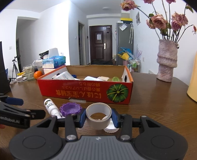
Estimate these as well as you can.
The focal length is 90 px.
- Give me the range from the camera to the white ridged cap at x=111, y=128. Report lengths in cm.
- That's 16.4 centimeters.
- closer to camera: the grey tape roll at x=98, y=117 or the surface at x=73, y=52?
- The grey tape roll at x=98, y=117 is nearer.
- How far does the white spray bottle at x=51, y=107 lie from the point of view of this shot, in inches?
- Roughly 8.2 inches.
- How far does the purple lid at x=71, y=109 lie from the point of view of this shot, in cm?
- Roughly 23.2 centimeters.
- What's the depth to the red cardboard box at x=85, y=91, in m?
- 0.264 meters from the camera.
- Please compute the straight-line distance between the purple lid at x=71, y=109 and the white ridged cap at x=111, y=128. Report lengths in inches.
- They're about 4.8 inches apart.
